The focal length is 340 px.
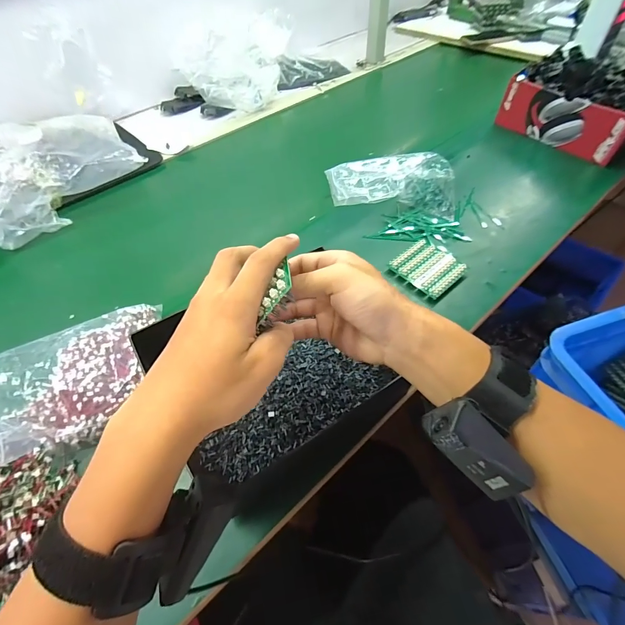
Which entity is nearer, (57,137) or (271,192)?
(57,137)

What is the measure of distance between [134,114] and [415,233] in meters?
0.846

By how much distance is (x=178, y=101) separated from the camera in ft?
2.975

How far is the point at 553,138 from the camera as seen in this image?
2.250ft

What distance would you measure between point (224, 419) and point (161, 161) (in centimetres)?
74.0

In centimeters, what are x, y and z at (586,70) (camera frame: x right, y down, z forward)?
(51.9, -45.9, 65.1)

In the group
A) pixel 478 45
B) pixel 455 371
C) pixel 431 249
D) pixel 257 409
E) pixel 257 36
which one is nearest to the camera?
pixel 455 371

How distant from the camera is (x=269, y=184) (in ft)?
3.365

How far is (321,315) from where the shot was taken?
0.292 m

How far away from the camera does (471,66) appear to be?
111.5 centimetres

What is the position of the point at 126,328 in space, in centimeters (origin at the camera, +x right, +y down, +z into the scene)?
(-22.0, 1.9, 40.7)

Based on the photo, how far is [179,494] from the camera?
225 mm

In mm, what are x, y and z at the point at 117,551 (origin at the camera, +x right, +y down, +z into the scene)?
(-94, 116, 167)

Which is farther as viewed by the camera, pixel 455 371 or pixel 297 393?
pixel 297 393

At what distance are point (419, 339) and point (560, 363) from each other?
13.34 inches

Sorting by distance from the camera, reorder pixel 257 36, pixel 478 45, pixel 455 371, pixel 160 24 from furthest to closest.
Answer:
pixel 478 45 > pixel 257 36 > pixel 160 24 > pixel 455 371

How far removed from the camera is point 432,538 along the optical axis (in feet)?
1.435

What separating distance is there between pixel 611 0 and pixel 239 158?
85.7 centimetres

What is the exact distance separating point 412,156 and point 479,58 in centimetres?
76.4

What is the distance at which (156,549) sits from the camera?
0.594 feet

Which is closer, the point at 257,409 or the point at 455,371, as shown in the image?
the point at 455,371

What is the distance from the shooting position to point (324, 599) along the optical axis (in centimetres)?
42.7

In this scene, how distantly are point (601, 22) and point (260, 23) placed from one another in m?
0.804
